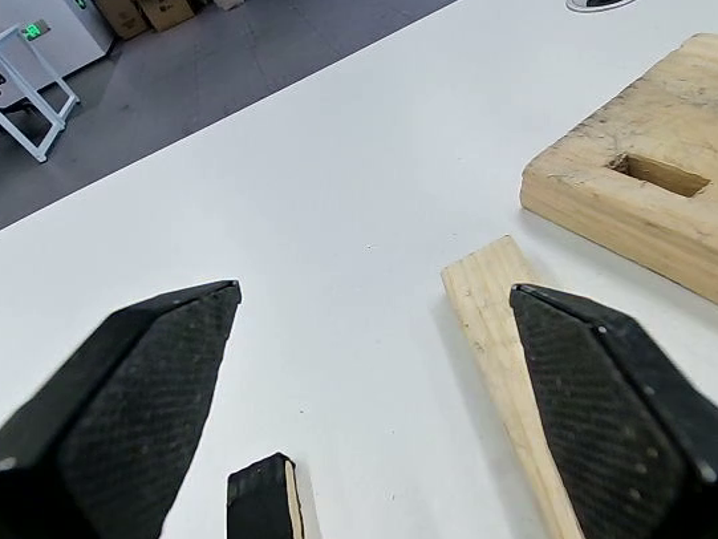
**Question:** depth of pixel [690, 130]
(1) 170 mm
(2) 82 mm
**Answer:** (1) 170 mm

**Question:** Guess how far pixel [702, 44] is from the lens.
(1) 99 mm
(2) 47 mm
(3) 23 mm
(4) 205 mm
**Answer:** (4) 205 mm

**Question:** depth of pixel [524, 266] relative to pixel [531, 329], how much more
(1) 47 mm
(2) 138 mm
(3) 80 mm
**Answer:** (3) 80 mm

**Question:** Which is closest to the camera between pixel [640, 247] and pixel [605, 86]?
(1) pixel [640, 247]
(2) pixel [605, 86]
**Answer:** (1) pixel [640, 247]

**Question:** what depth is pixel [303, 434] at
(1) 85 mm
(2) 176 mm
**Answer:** (2) 176 mm

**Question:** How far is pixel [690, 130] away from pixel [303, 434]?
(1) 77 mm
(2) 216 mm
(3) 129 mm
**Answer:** (2) 216 mm

